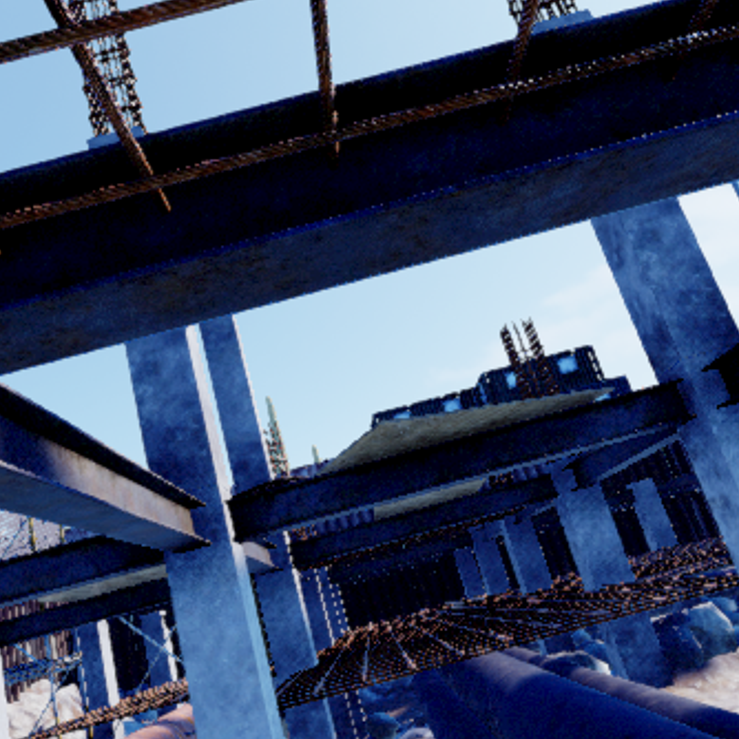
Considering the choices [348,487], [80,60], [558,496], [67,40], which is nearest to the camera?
[67,40]

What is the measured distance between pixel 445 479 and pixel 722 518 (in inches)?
101

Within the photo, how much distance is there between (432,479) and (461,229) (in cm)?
498

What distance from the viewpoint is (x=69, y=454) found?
374 centimetres

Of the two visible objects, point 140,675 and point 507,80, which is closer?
point 507,80

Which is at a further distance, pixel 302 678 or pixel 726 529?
pixel 302 678

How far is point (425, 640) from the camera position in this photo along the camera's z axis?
9807 mm

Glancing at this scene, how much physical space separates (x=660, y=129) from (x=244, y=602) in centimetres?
526

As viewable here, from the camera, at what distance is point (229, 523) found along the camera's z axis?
635cm

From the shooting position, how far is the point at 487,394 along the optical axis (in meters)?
37.5

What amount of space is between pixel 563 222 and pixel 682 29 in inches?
22.6

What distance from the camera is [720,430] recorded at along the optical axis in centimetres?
650

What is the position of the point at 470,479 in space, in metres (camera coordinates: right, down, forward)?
(0.91, 1.02, 6.59)

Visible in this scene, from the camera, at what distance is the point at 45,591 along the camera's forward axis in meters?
6.16

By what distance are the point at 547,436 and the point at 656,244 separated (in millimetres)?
2166

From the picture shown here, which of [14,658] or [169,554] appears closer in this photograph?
[169,554]

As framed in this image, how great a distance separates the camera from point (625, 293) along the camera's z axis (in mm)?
7475

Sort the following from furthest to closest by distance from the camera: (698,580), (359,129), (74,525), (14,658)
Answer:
(14,658), (698,580), (74,525), (359,129)

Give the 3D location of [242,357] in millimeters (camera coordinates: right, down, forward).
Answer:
(-2215, -192, 12039)

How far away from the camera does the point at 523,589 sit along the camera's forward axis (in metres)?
15.9

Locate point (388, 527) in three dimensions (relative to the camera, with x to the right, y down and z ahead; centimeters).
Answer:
(27, 257, 1139)

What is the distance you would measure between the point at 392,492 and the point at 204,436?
1824mm

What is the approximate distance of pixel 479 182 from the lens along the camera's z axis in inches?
66.8
